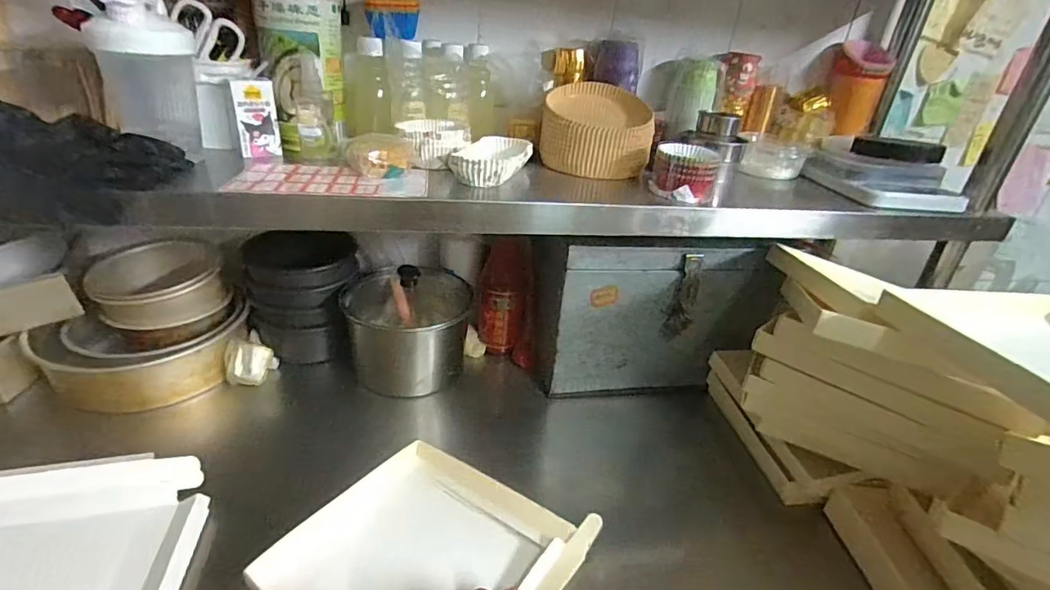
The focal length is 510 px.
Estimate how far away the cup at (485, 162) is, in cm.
63.3
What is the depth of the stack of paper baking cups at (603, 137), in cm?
70.1
